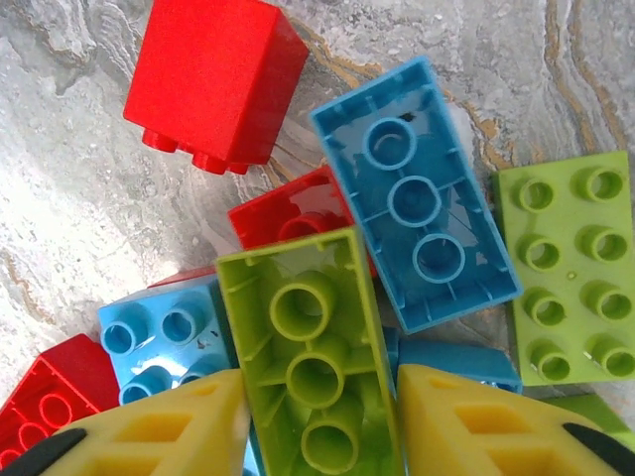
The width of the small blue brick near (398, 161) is 3.0 cm.
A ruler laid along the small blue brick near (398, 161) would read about 6.3 cm.
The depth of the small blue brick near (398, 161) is 9.8 cm.
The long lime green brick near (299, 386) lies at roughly 8.4 cm from the camera.
